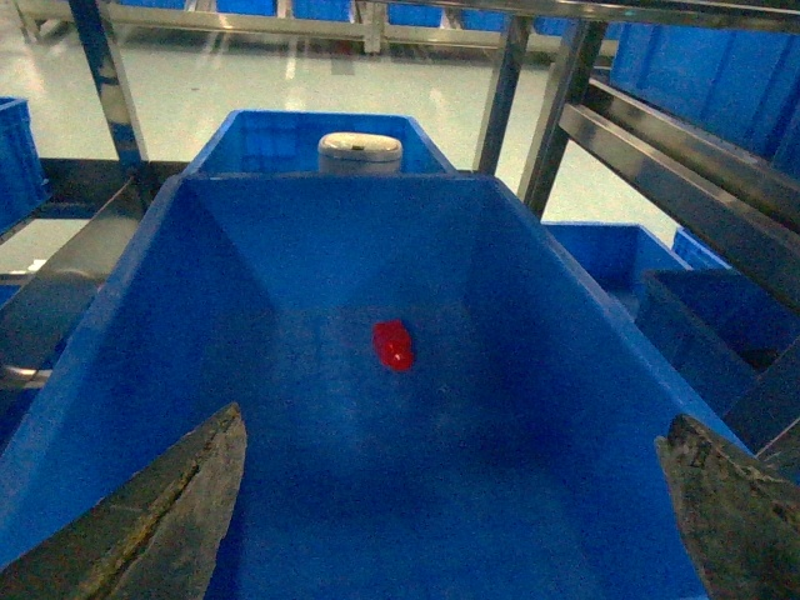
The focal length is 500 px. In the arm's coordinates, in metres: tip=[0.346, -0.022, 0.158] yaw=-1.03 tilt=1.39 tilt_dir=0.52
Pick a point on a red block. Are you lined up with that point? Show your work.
Red block: at (394, 346)
Where the gripper would land if lowered straight down: below the picture
Error right in the picture ≈ -0.004 m
Error up in the picture ≈ 0.322 m
Picture right, in the arm's axes = (cos(yaw), sin(yaw)) = (cos(-1.03), sin(-1.03)) = (0.515, -0.857)
Picture up, in the arm's axes = (-sin(yaw), cos(yaw)) = (0.857, 0.515)
Move = error right × picture right + error up × picture up = -0.004 × (0.515, -0.857) + 0.322 × (0.857, 0.515) = (0.274, 0.169) m
Target = tip + move = (0.346, -0.022) + (0.274, 0.169) = (0.620, 0.147) m
Distance to move = √(0.274² + 0.169²) = 0.322 m
Lined up (within 0.02 m)? 0.322 ≥ 0.02, so no
